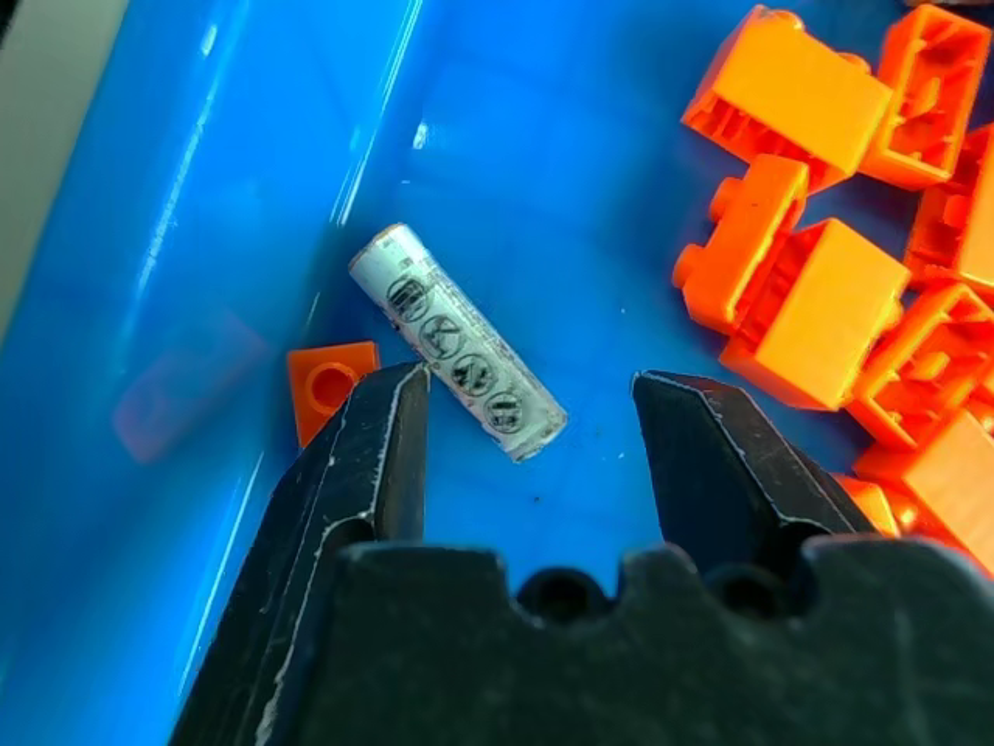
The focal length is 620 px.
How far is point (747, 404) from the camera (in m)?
0.091
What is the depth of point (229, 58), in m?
0.077
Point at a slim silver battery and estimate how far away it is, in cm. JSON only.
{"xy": [395, 268], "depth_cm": 12.3}
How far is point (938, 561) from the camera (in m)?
0.062
